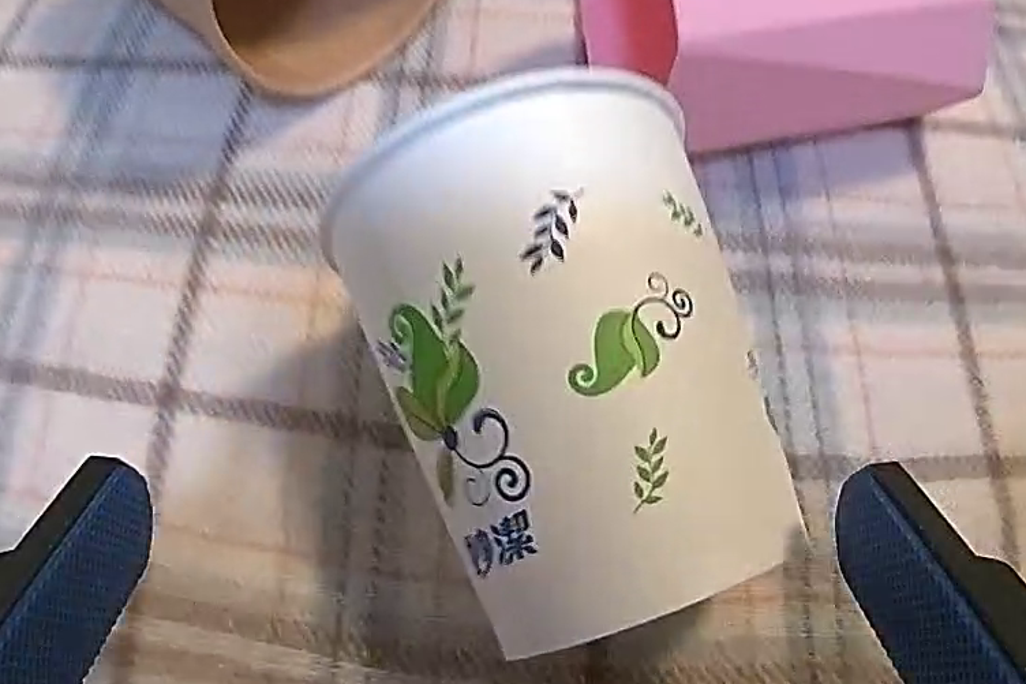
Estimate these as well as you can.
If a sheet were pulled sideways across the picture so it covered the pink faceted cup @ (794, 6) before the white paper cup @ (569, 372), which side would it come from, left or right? right
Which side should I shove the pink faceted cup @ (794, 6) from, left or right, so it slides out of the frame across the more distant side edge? right
